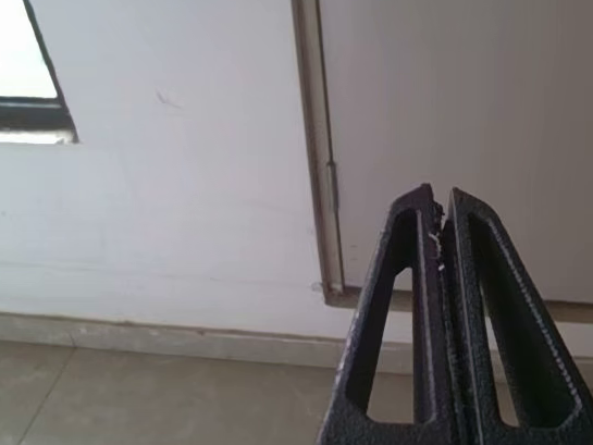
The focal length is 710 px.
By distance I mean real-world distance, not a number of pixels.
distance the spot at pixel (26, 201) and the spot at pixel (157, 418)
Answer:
49.4 cm
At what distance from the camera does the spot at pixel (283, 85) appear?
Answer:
110.9 cm
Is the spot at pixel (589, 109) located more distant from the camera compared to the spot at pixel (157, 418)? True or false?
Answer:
false
